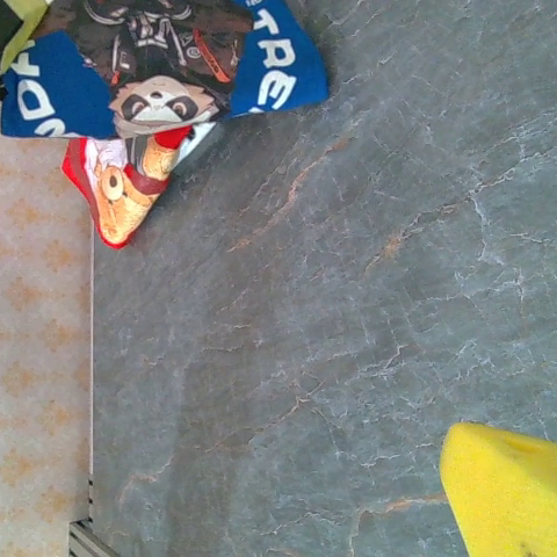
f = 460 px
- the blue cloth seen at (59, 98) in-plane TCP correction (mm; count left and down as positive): +112, -44
